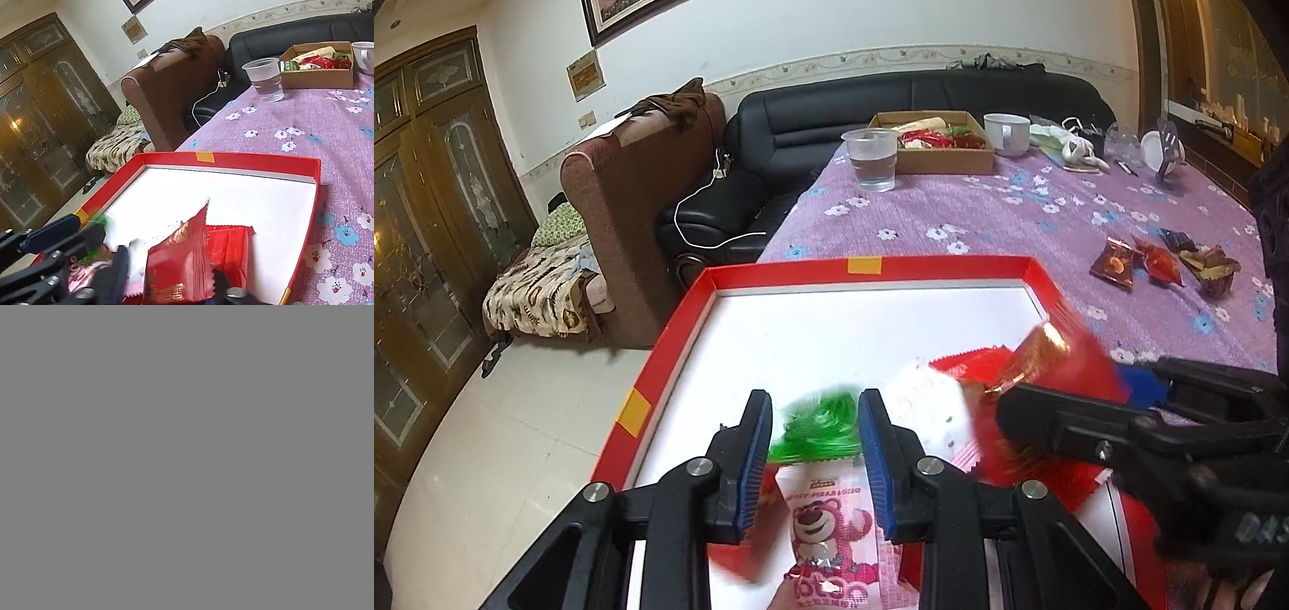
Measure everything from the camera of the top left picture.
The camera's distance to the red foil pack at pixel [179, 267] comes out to 0.093 metres.
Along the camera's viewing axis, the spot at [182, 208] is 0.228 metres out.
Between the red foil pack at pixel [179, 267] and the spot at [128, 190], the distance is 0.232 metres.
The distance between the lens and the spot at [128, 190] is 0.309 metres.
